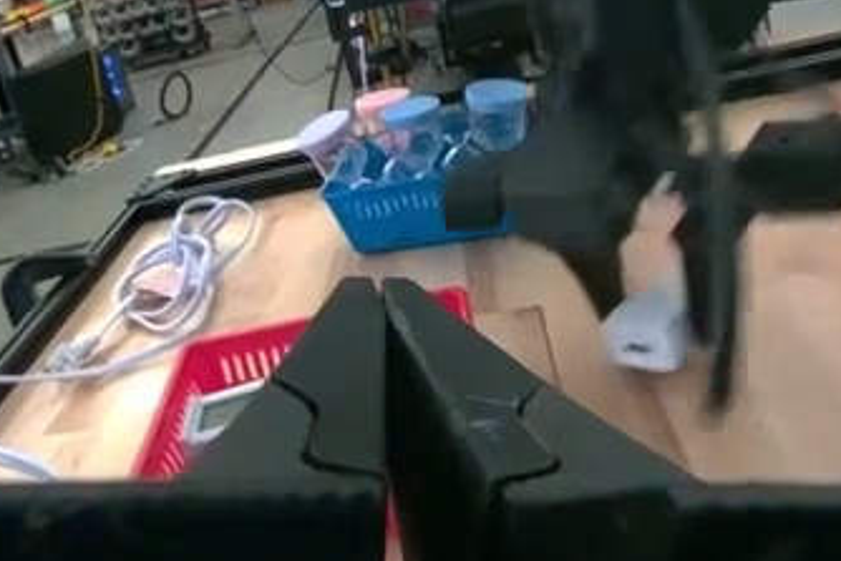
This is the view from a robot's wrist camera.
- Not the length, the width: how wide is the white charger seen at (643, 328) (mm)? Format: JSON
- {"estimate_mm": 39}
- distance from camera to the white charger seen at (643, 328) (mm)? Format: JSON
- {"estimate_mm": 394}
